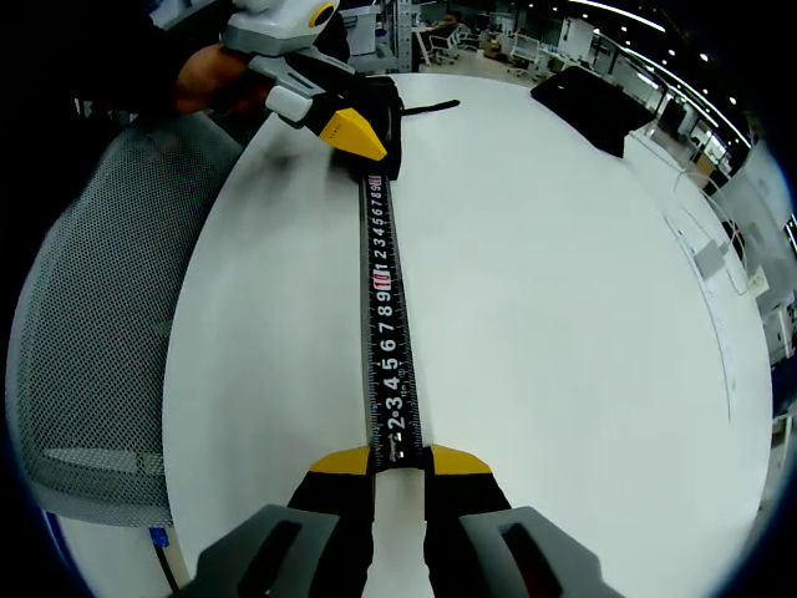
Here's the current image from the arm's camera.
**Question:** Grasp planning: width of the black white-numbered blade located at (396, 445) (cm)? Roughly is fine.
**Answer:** 2

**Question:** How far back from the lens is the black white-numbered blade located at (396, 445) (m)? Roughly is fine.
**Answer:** 0.11

